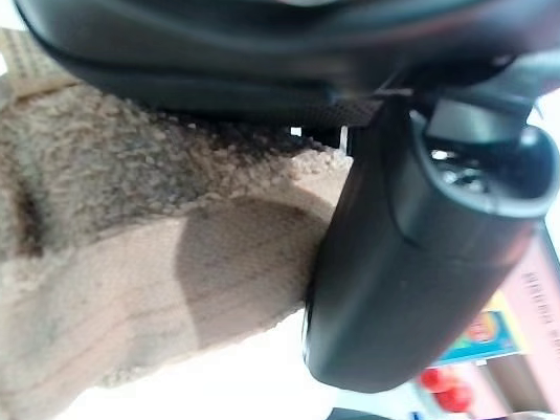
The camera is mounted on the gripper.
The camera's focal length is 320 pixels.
Of pixel [204, 236] and pixel [268, 346], which one is farther from the camera?

Pixel [268, 346]

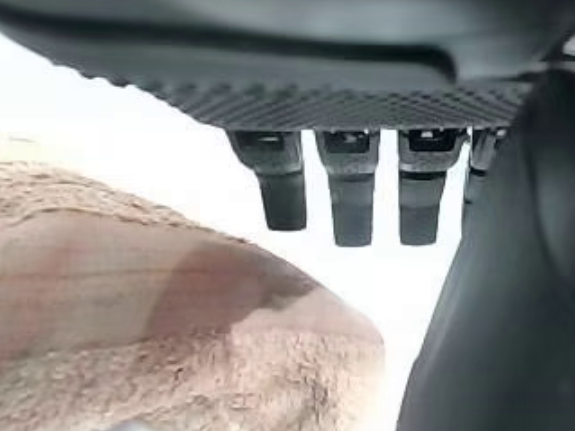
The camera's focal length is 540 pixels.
Of pixel [415, 424] and pixel [224, 390], which one is farther from the camera?

Pixel [224, 390]

